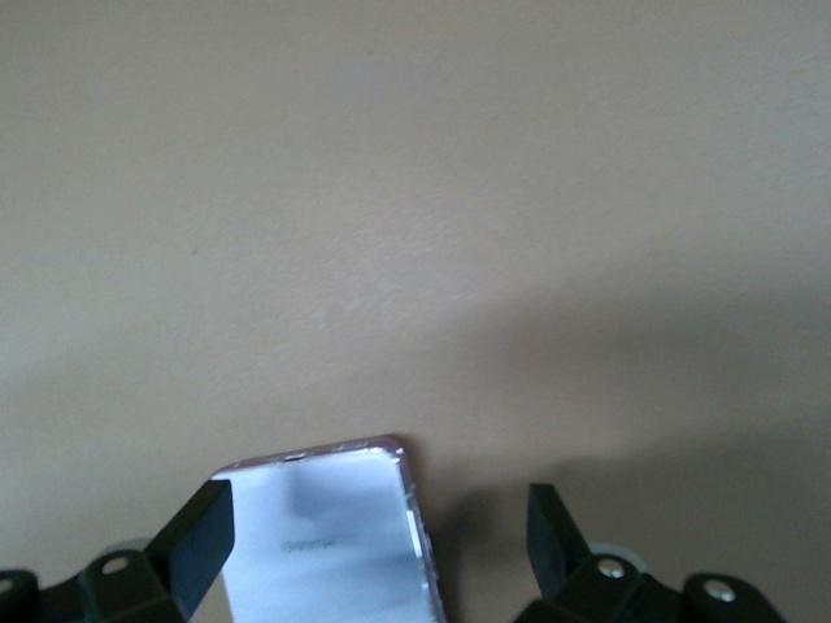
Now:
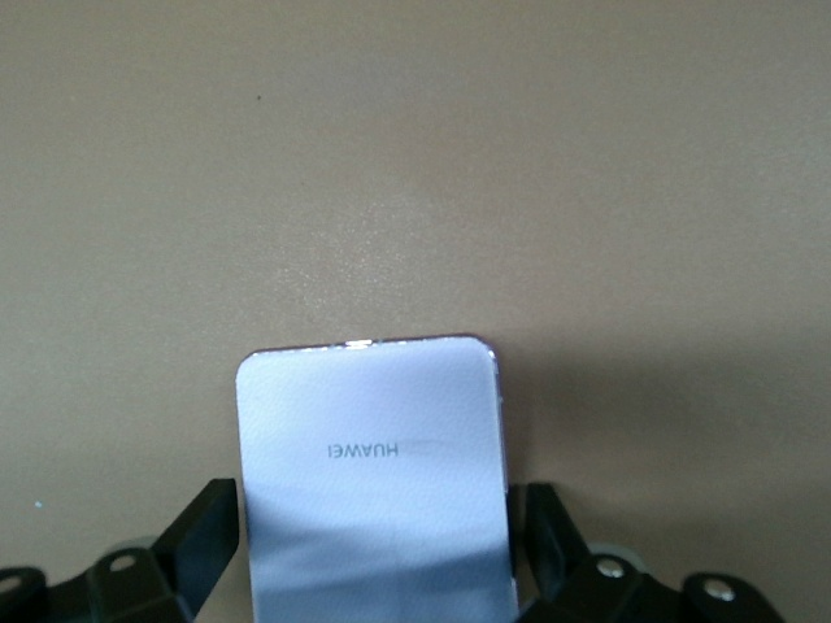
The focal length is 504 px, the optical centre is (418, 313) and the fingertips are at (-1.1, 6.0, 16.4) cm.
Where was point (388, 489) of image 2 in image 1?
[330, 575]
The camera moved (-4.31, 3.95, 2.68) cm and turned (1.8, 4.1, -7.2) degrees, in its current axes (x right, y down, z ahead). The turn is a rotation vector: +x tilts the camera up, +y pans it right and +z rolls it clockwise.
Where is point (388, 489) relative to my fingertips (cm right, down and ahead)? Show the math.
Same point in image 1: (330, 575)
Lens distortion: small
With the camera's turn undone = (330, 575) rotated by (-1.8, -4.1, 7.2) degrees = (256, 584)
Disparity in x = 256 - 388 = -132 px
Pixels from centre = 256 - 418 = -162 px
Depth = (focal length · move right - pixels from centre · move ahead) / disparity = (504 · (-4.31) - (-162) · 2.68) / (-132) = (-2172.24 - (-434.16)) / (-132) = -1738.08 / (-132) = 13.2 cm
Right of the camera = (x - centre x) · depth / focal length = (388 - 418) · 13.2 / 504 = -0.8 cm
Down from the camera = (y - centre y) · depth / focal length = (489 - 313) · 13.2 / 504 = 4.6 cm
From the fingertips = (right, down, depth) - fingertips = (-0.8, 4.6, 13.2) - (-1.1, 6.0, 16.4) = (0.3, -1.4, -3.2) cm
Between the fingers? maybe
